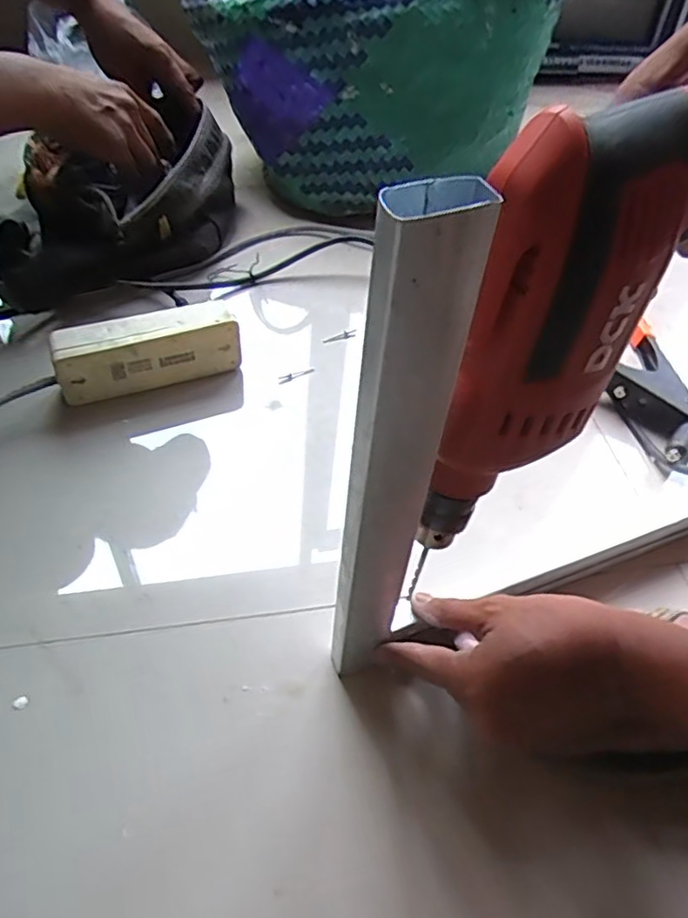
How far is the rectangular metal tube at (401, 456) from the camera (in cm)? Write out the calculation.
Edges: (432, 177), (372, 656)
Real size ≈ 22.8 cm
Size in pixels = √((432 − 372)² + (656 − 177)²) = 483 px
Focal length ≈ 630 px
Distance from the camera = focal length × real size ÷ size in pixels = 630 × 22.8 ÷ 483 = 29.7 cm
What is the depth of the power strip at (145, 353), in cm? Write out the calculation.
Edges: (54, 370), (240, 335)
Real size ≈ 16.9 cm
Size in pixels = √((240 − 54)² + (370 − 335)²) = 189 px
Distance from the camera = focal length × real size ÷ size in pixels = 630 × 16.9 ÷ 189 = 56.3 cm
